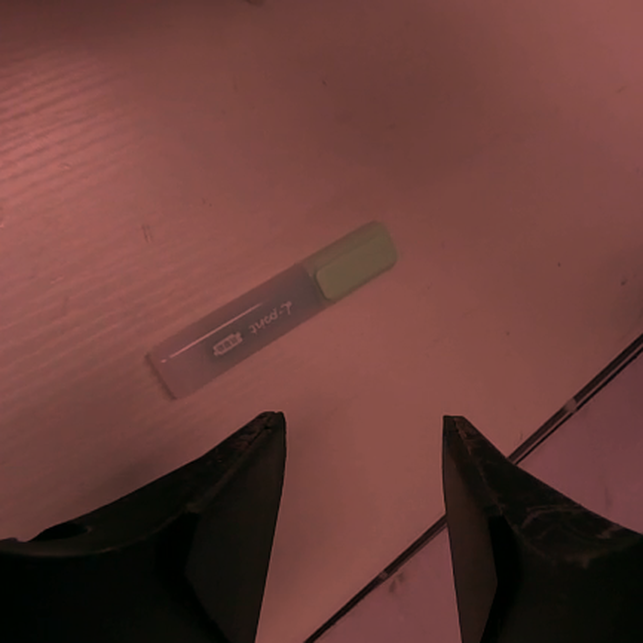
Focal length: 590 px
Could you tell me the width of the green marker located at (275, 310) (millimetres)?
23
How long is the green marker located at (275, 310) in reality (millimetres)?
118
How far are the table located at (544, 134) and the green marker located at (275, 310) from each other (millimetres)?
194
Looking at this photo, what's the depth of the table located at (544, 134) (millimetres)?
328
